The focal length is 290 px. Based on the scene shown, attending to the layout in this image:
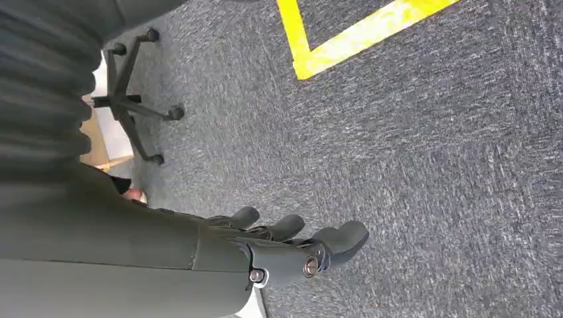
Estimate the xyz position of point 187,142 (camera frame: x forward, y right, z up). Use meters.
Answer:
(1.273, -0.419, 0.080)

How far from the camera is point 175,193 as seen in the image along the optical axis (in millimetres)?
1453

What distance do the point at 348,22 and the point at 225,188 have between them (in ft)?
2.487

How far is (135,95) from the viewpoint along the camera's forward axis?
1.478m

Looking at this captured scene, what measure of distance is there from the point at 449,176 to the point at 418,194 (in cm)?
7.7

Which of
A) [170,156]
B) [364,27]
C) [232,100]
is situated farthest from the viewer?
[170,156]

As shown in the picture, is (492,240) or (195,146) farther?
(195,146)

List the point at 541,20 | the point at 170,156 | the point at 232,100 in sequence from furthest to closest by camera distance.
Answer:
the point at 170,156 > the point at 232,100 > the point at 541,20

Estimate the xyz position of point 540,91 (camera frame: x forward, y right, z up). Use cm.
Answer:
(47.2, 42.8, 11.6)

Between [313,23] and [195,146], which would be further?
[195,146]

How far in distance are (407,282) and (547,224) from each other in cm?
32.1

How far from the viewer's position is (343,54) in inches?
27.02

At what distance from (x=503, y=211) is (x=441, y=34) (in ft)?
1.174

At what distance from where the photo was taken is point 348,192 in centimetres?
76.5

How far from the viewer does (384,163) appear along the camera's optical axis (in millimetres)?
678

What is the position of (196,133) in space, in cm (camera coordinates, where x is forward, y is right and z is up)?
(119.9, -35.5, 11.4)

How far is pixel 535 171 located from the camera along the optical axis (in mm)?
497

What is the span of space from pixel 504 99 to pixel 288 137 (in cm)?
52.2

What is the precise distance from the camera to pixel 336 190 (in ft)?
2.595

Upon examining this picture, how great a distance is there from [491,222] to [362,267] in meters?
0.347

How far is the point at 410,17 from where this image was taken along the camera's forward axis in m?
0.574

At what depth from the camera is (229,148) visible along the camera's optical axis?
3.535 ft

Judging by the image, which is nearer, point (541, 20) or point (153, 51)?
point (541, 20)
